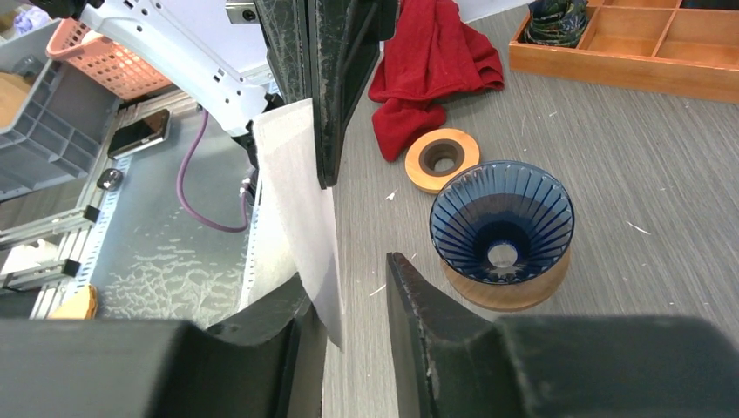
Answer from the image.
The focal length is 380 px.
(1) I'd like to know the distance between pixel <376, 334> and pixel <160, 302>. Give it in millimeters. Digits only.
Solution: 365
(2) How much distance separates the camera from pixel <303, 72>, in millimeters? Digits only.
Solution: 128
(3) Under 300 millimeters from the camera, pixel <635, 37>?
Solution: no
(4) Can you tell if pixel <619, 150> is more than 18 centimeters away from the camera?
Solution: yes
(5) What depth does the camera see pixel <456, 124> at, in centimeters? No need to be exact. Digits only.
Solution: 56
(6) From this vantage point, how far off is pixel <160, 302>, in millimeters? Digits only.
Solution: 592
